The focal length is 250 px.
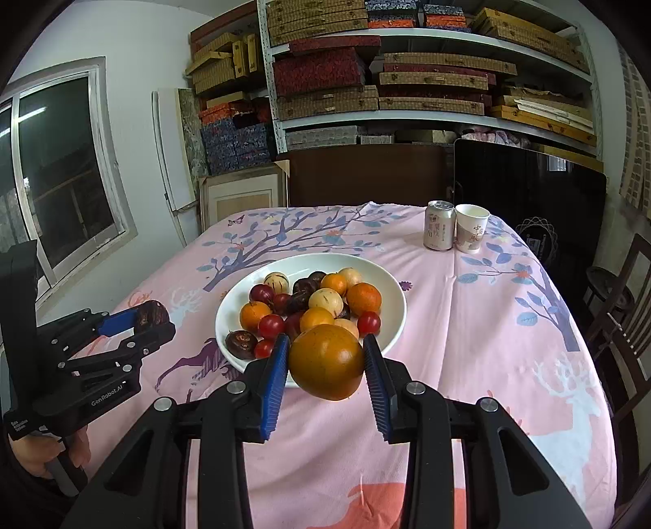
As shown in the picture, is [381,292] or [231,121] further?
[231,121]

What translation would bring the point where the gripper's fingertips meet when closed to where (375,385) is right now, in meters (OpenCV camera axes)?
(0.017, 0.005, -0.041)

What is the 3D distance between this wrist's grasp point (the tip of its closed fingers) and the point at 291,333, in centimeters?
17.1

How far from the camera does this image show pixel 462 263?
1.375 feet

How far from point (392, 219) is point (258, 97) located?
166.9 centimetres

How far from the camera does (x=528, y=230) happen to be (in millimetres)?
934

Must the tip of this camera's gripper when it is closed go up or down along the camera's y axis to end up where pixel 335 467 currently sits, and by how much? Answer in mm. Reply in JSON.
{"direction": "down", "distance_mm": 134}

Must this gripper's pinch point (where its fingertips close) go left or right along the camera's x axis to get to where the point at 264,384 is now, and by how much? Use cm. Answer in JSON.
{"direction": "left", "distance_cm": 2.3}

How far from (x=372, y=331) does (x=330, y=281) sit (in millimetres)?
88

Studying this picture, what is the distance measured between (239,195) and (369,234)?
1.098 meters

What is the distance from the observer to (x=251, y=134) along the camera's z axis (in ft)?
4.315

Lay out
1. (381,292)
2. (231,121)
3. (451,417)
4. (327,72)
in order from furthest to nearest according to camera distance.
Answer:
(231,121), (327,72), (381,292), (451,417)

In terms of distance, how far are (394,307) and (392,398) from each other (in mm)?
257

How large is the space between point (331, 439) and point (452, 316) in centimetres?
22.6

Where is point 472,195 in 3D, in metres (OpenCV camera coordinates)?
(0.677, -0.385, 0.984)

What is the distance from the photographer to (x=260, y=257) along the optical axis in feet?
1.712

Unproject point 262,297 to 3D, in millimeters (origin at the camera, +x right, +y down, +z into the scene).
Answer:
(-92, 29, 348)

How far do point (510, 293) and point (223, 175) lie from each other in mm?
1550

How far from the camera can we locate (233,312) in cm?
35.0

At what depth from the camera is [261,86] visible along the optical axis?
1.326 meters

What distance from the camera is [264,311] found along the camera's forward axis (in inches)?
12.52

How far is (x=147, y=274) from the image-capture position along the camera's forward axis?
1212 millimetres

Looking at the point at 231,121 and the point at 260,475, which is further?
the point at 231,121

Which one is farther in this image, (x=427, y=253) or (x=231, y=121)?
(x=231, y=121)

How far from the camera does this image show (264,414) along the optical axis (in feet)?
0.220

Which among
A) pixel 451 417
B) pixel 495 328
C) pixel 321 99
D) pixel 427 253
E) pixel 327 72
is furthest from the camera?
pixel 321 99

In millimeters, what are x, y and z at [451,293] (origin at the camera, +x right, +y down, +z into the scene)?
(192, 24, 356)
